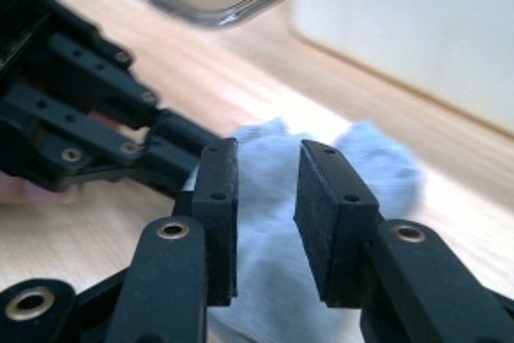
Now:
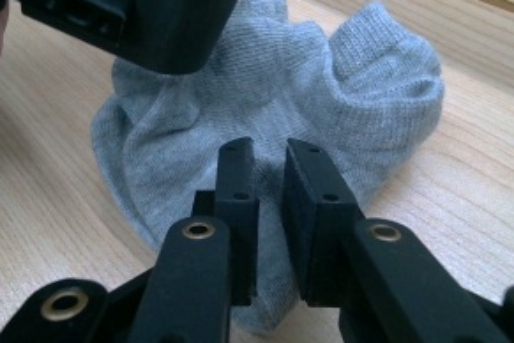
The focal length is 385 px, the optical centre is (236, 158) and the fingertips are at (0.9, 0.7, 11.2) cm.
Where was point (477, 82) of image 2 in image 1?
[449, 183]
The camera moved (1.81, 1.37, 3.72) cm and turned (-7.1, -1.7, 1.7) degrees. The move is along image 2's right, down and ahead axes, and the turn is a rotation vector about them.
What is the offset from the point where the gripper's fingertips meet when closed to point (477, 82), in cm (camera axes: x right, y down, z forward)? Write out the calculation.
Match in image 1: (449, 183)
Lens distortion: small
With the camera's turn undone = (449, 183) rotated by (7.1, 1.7, -1.7) degrees = (464, 129)
Parallax in y = 129 - 82 = 47 px
Pixels from centre = 129 - 158 = -29 px
Depth = (focal length * move down - pixels from centre * move ahead) / parallax = (385 * 1.37 - (-29) * 3.72) / 47 = (527.45 - (-107.88)) / 47 = 635.33 / 47 = 13.5 cm
Right of the camera ≈ 8.6 cm
Down from the camera ≈ -2.7 cm
From the fingertips = (right, down, depth) - fingertips = (8.6, -2.7, 13.5) - (0.9, 0.7, 11.2) = (7.7, -3.4, 2.3) cm
Would the fingertips close on that exact spot? no
